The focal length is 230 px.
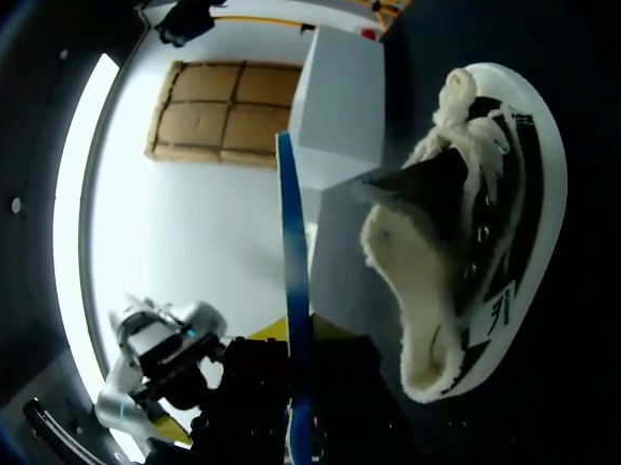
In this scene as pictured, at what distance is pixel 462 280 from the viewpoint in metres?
0.076

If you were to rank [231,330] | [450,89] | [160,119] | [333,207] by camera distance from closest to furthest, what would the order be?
[450,89], [333,207], [160,119], [231,330]

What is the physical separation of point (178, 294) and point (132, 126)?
1.401 metres

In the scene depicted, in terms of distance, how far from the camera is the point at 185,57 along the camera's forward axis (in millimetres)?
1233

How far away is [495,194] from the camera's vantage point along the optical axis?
0.077 m

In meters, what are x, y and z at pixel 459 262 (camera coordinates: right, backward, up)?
(0.059, -0.075, -0.012)

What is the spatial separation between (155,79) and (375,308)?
7.178ft

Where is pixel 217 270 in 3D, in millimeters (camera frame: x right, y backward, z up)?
(-650, -1488, -270)

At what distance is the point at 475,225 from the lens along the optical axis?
0.077 metres

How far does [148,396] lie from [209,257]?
143.3cm

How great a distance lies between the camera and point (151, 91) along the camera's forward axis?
1248 millimetres

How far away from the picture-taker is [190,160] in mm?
1355

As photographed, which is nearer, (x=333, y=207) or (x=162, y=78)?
(x=333, y=207)

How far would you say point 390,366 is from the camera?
236 mm

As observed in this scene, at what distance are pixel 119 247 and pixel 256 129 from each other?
1368 millimetres

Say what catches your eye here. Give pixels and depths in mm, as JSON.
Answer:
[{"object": "shoe", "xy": [474, 229], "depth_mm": 77}]

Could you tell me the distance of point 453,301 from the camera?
2.97 inches

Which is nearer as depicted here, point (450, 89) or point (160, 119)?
point (450, 89)
